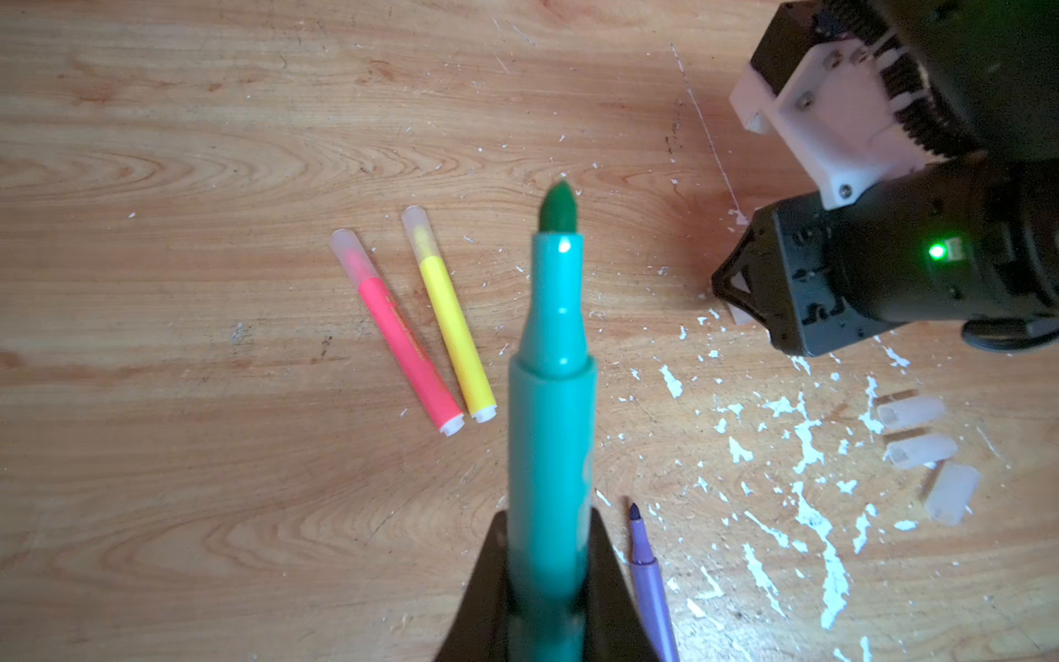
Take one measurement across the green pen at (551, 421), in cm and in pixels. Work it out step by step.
Actual size: about 1.3 cm
Endpoints: (509, 421), (594, 422)
Apparent size = sqrt((594 - 509)^2 + (422 - 421)^2) = 85 px
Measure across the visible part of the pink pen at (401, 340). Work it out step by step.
Actual size: about 13.7 cm
Endpoints: (335, 231), (456, 431)
Apparent size = sqrt((456 - 335)^2 + (431 - 231)^2) = 234 px
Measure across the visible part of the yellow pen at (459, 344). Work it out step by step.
Actual size: about 13.6 cm
Endpoints: (409, 207), (487, 420)
Apparent size = sqrt((487 - 409)^2 + (420 - 207)^2) = 227 px
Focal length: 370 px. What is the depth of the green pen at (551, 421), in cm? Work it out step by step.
Distance = focal length * actual size / apparent size = 370 * 1.3 / 85 = 5.7 cm
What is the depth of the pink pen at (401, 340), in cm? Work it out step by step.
Distance = focal length * actual size / apparent size = 370 * 13.7 / 234 = 21.7 cm
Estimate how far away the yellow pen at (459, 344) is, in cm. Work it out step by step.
Distance = focal length * actual size / apparent size = 370 * 13.6 / 227 = 22.2 cm
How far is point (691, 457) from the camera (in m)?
0.228
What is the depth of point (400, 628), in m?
0.183
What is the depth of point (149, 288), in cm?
21.6
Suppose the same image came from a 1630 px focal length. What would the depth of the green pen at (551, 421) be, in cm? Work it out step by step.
Distance = focal length * actual size / apparent size = 1630 * 1.3 / 85 = 24.9 cm
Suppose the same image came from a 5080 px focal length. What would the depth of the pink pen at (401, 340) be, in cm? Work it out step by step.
Distance = focal length * actual size / apparent size = 5080 * 13.7 / 234 = 297.4 cm
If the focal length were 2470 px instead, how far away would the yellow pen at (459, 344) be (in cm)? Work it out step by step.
Distance = focal length * actual size / apparent size = 2470 * 13.6 / 227 = 148.0 cm
